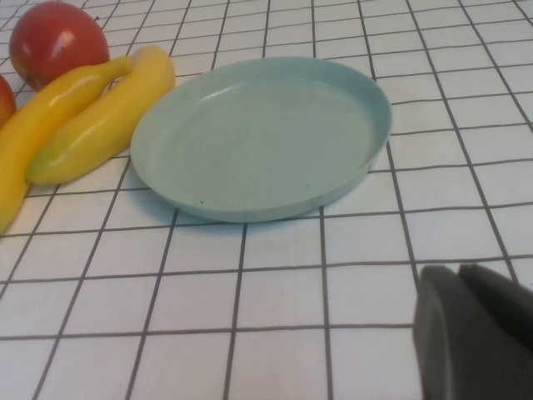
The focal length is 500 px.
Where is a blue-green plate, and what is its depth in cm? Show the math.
Pixel: (257, 132)
Endpoints: (132, 158), (392, 121)
Apparent size = sqrt((392 - 132)**2 + (158 - 121)**2) = 263 px
Actual size ~ 18.3 cm
Depth = focal length * actual size / apparent size = 500 * 18.3 / 263 = 34.8 cm
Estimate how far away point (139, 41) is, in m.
0.533
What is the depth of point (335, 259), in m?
0.288
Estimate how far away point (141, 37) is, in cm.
53.7
